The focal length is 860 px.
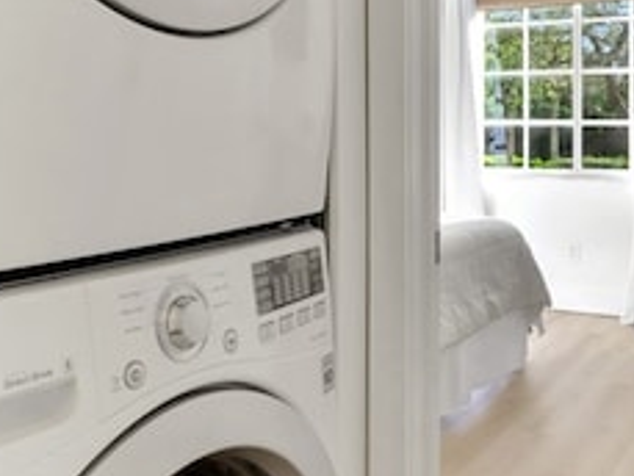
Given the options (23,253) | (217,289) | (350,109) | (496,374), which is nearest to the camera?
(23,253)

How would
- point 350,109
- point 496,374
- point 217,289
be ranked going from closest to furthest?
point 217,289 → point 350,109 → point 496,374

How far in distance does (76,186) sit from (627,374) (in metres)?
3.51

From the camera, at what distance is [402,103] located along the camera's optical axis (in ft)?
4.06

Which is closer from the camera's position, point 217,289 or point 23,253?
point 23,253

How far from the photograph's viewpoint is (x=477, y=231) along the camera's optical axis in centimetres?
338

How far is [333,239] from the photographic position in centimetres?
118

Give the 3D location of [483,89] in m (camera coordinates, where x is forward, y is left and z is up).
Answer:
(5.23, -1.04, 0.93)

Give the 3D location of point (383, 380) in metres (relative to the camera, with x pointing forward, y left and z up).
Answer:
(1.27, -0.10, -0.20)

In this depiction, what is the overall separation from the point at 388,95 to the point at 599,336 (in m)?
3.57

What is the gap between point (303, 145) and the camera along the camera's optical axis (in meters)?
1.05

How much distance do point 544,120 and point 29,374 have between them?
4.71 meters

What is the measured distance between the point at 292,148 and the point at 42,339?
0.40 meters

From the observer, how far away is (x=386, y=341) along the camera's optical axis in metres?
1.27

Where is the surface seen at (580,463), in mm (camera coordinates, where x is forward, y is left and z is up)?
(2864, -881, -741)

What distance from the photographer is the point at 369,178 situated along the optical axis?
1248mm

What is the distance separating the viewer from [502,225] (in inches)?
140

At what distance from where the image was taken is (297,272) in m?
1.02

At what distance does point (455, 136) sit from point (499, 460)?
2.69 meters

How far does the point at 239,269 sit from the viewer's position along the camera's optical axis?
0.94 m

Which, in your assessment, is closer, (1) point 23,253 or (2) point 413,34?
(1) point 23,253

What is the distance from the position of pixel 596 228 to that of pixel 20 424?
4.58 meters

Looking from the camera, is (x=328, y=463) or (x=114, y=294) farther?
(x=328, y=463)
